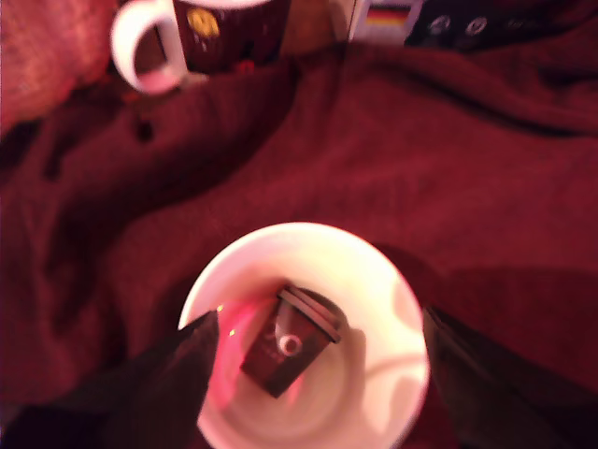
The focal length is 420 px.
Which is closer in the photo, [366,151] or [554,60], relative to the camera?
[366,151]

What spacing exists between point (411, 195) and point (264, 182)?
0.086m

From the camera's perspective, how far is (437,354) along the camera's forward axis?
11.4cm

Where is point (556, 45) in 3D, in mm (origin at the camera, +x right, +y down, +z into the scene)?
(167, -120, 277)

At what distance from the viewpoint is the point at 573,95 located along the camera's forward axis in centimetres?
29.5

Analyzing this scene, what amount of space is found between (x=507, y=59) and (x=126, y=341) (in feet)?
0.955

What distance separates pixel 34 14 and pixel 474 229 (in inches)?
9.74

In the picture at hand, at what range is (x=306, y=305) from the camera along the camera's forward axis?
194 mm

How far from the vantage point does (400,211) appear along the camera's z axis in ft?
0.787

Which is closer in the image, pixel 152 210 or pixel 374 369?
pixel 374 369

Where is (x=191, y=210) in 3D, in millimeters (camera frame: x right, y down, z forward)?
(-59, -9, 225)

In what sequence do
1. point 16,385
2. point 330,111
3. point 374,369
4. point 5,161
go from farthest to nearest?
point 330,111 > point 5,161 > point 16,385 > point 374,369

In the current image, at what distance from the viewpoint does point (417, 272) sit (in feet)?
0.780

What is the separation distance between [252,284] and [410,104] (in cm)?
17.8

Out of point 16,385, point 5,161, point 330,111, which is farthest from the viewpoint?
point 330,111

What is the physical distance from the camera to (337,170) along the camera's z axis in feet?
0.803

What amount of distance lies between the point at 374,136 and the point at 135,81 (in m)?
0.142

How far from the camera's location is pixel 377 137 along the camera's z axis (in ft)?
0.882

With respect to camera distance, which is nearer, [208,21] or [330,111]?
[208,21]

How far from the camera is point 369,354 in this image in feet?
0.565

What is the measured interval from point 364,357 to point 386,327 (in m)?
0.024

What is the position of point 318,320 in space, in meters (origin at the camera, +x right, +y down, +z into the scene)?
(0.007, 0.042, 0.192)

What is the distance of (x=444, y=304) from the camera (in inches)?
9.18
